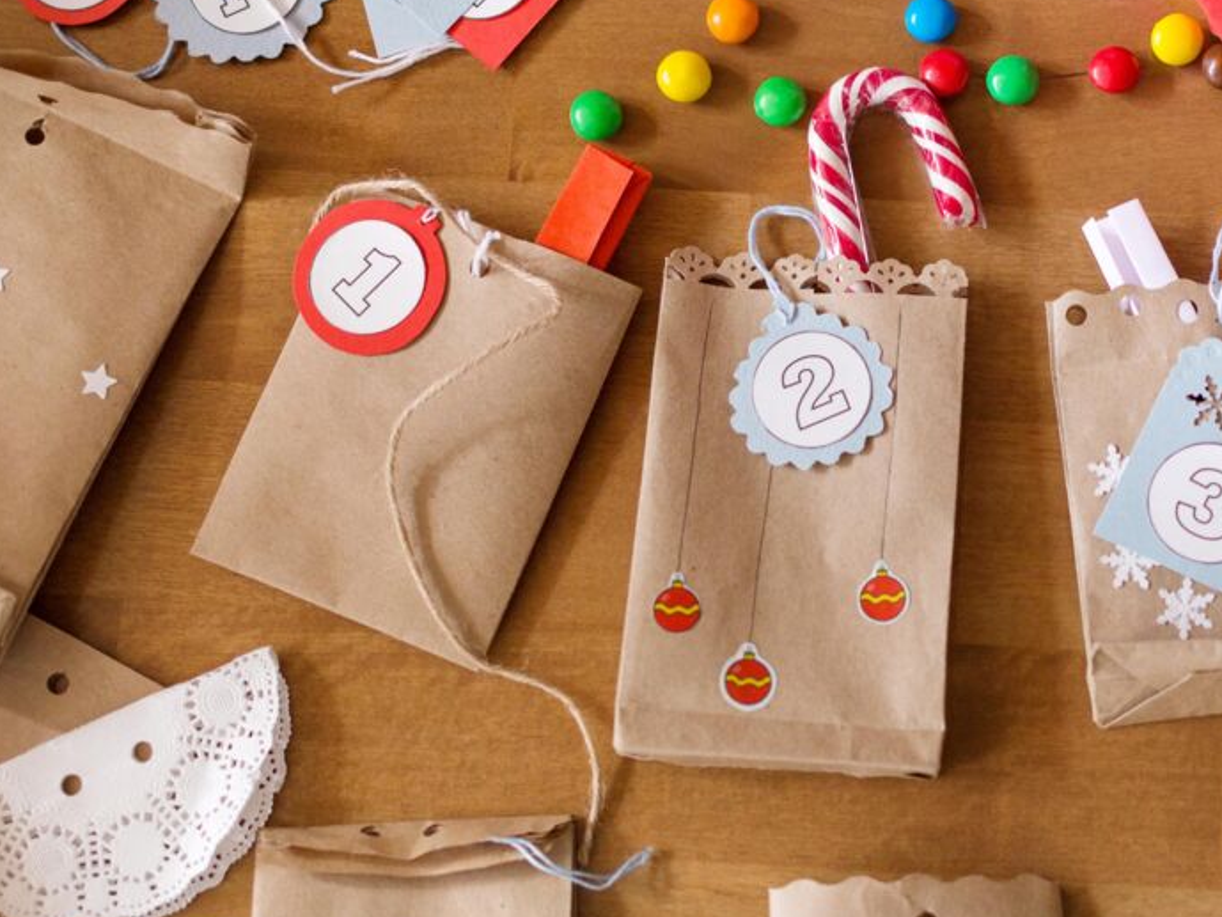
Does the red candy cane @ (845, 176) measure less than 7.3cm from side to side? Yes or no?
Yes.
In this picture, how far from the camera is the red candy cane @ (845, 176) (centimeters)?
About 65.8cm.
